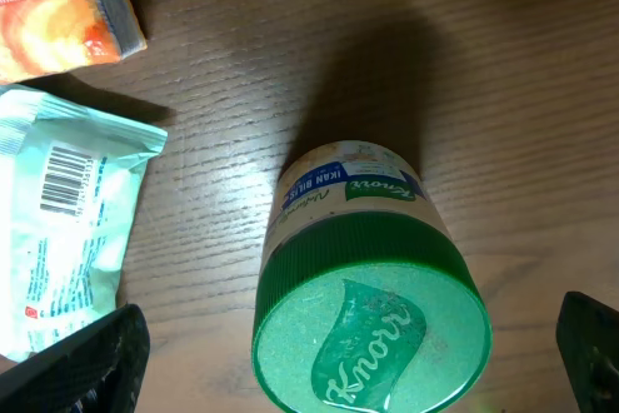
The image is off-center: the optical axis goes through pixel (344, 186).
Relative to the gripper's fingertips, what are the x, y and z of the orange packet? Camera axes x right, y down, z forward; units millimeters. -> -87, -84, 19
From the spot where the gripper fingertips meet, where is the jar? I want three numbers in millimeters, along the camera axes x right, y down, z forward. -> 7, -14, 2
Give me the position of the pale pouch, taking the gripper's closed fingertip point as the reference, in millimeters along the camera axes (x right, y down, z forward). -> -115, -8, 55
